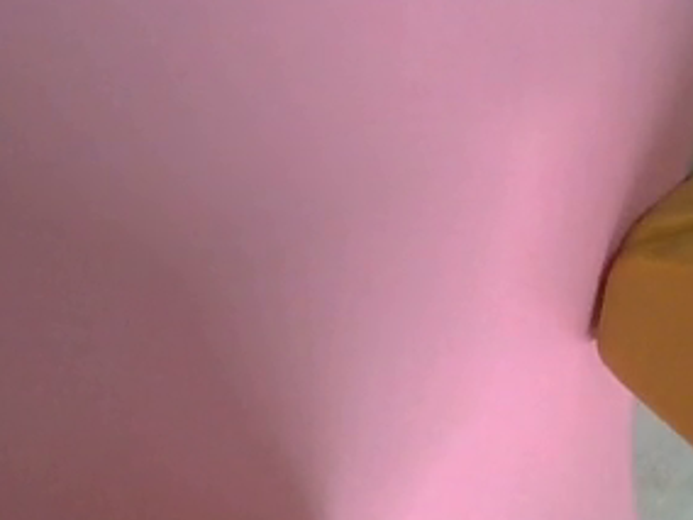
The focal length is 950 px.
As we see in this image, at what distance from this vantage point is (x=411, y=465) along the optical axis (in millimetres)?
97

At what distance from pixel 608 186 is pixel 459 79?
1.35 inches

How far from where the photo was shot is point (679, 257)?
0.104 metres

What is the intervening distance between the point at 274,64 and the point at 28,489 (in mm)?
32

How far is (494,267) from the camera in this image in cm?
9.4

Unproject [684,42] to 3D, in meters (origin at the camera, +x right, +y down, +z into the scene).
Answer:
(0.036, -0.023, 0.103)

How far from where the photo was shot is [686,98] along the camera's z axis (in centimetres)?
10.9

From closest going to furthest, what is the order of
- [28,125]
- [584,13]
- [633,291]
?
[28,125] → [584,13] → [633,291]

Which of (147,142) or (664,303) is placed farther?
(664,303)

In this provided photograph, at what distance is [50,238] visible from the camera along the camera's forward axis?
5.5 centimetres

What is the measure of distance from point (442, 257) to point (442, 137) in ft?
0.040

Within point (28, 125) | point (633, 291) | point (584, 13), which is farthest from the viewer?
point (633, 291)

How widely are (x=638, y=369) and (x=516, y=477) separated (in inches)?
0.79

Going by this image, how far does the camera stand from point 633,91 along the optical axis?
9.9cm

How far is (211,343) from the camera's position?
2.70 inches

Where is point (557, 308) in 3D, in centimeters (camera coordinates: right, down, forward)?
(2.4, 0.5, 10.8)

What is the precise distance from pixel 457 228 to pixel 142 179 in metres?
0.036

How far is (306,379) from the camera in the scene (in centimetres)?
7.9

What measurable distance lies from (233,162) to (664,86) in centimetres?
6.0

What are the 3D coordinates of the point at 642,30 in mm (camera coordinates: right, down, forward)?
(29, -23, 96)

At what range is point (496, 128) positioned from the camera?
8.4 cm

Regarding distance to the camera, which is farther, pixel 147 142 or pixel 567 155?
pixel 567 155
